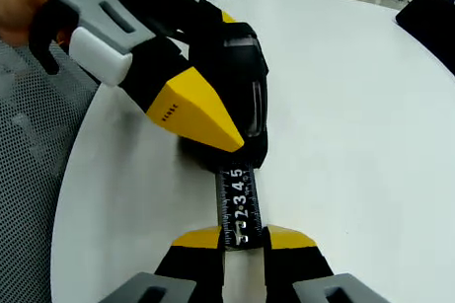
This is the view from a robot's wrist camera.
Can the hand, opened 4cm, get around the tape measure? Reply YES or NO.

YES

What's the distance to the tape measure from the camera position? Reply in plain English.

Its depth is about 12cm.

